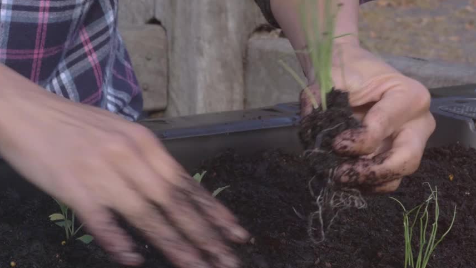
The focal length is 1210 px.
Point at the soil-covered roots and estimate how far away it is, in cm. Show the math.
Location: (327, 164)
Opposite edges: (321, 242), (331, 91)
Apparent span = √((331 - 321)² + (242 - 91)²) = 151 px
Real span ≈ 9.1 cm
Depth = focal length × real span / apparent span = 1210 × 9.1 / 151 = 72.9 cm
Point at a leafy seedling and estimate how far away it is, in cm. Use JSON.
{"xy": [318, 35], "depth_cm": 73.1}
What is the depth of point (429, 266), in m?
0.74
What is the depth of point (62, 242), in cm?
76.4
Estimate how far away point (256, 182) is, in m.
0.85
